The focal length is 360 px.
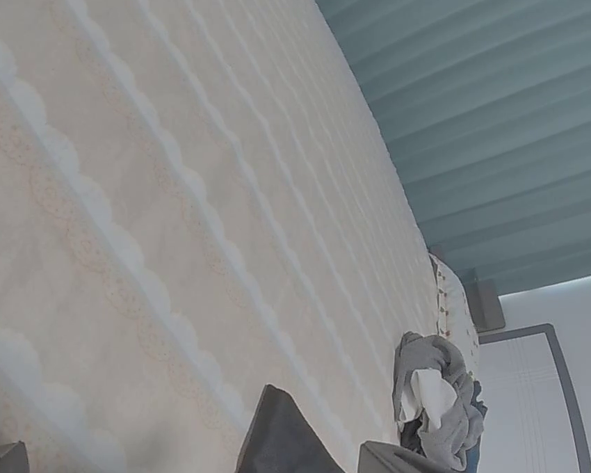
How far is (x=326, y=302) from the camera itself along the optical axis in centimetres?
37.2

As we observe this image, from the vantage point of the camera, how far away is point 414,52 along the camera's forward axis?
1439 mm

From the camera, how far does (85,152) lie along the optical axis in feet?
0.517

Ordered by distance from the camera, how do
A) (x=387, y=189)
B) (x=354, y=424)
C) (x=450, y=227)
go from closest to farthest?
(x=354, y=424) → (x=387, y=189) → (x=450, y=227)

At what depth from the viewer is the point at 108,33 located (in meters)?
0.195

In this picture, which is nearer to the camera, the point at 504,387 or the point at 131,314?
the point at 131,314

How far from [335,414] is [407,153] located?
1.489m

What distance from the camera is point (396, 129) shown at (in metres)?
1.603

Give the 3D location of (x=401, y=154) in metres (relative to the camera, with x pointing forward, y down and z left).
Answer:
(1.649, -0.364, -0.481)

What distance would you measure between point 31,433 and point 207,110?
24.8 centimetres

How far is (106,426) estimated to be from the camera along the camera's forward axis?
0.124 m

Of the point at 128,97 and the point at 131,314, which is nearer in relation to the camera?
the point at 131,314

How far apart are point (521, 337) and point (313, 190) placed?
1.499 meters

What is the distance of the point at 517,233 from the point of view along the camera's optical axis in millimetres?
1682

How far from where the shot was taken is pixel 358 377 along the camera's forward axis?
0.407 metres

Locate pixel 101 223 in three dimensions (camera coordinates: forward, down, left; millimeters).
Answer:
(155, -8, 91)

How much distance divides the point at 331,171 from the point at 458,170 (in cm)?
129.9

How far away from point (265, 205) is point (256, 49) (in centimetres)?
23.6

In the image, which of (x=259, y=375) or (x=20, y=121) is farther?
(x=259, y=375)

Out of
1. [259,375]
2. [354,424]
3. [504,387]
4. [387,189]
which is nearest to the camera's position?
[259,375]

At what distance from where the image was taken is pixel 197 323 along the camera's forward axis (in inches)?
7.65

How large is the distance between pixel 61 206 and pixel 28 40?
95 millimetres

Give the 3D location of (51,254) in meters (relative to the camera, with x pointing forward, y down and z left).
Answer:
(0.126, 0.006, 0.100)
